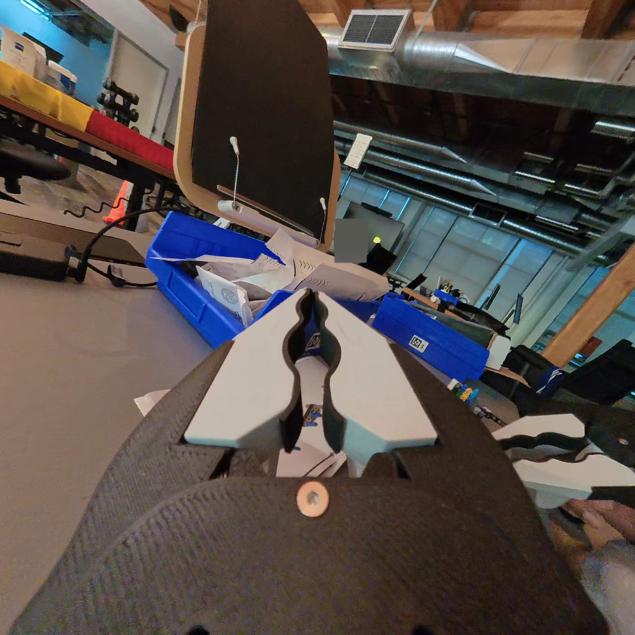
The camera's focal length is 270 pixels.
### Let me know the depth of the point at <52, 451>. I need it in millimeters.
144 mm

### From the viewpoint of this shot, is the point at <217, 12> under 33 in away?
Yes

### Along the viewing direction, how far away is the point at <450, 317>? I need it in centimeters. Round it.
69 cm

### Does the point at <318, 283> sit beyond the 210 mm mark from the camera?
Yes

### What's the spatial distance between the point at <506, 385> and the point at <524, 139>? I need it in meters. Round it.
3.83 m

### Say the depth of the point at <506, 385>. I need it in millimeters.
1733 mm

